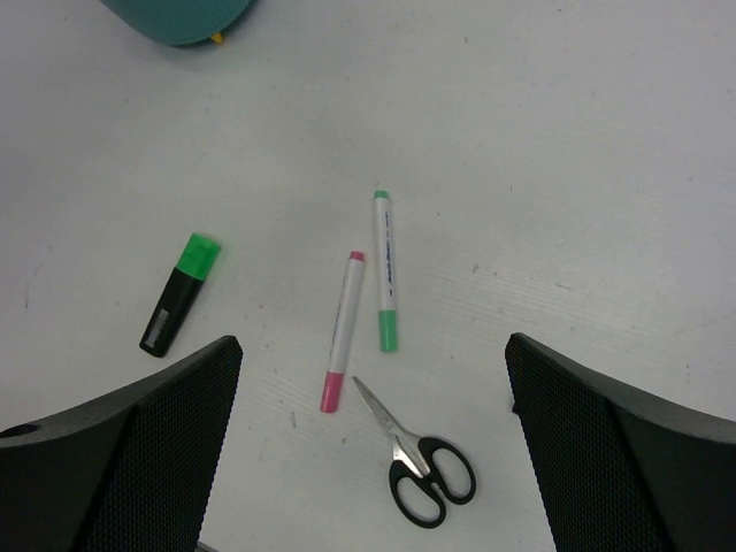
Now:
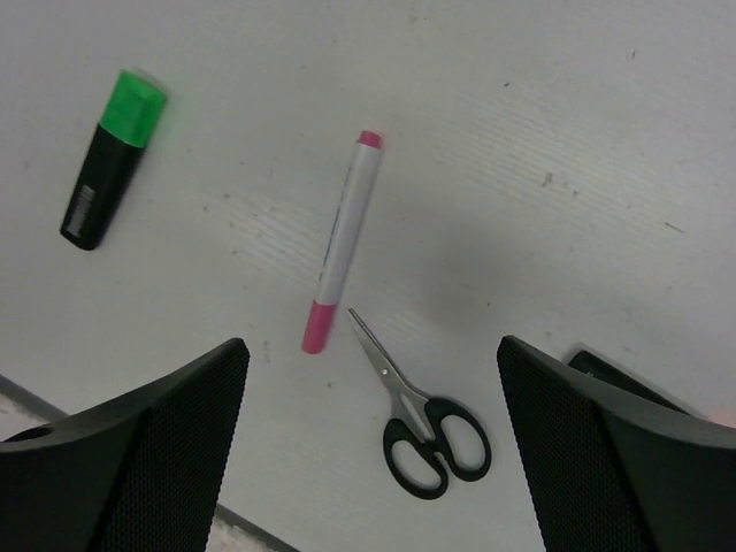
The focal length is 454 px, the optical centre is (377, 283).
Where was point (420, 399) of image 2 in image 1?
[413, 440]
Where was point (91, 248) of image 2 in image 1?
[161, 356]
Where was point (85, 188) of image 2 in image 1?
[162, 311]
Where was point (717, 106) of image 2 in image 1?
[567, 211]
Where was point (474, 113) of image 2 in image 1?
[421, 233]
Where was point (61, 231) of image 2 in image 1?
[140, 345]
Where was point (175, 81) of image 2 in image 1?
[226, 236]
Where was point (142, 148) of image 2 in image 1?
[202, 281]
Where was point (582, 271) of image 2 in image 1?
[511, 325]
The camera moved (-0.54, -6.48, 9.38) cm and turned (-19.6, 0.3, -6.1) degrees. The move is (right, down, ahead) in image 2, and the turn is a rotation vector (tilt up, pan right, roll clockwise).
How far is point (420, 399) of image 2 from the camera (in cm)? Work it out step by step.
Match in image 1: (413, 440)
Lens distortion: small
With the camera's turn undone = (413, 440) rotated by (19.6, -0.3, 6.1) degrees = (401, 282)
Shift in y = 282 - 399 = -117 px
Pixels from centre = 282 - 283 = -1 px
Depth = (focal length * move down - pixels from centre * move ahead) / shift = (454 * (-6.48) - (-1) * 9.38) / (-117) = (-2941.92 - (-9.38)) / (-117) = -2932.54 / (-117) = 25.1 cm
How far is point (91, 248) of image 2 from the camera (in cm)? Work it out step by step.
Match in image 1: (161, 356)
Lens distortion: small
With the camera's turn undone = (161, 356) rotated by (19.6, -0.3, 6.1) degrees = (157, 175)
Shift in y = 175 - 248 = -73 px
Pixels from centre = 175 - 283 = -108 px
Depth = (focal length * move down - pixels from centre * move ahead) / shift = (454 * (-6.48) - (-108) * 9.38) / (-73) = (-2941.92 - (-1013.04)) / (-73) = -1928.88 / (-73) = 26.4 cm
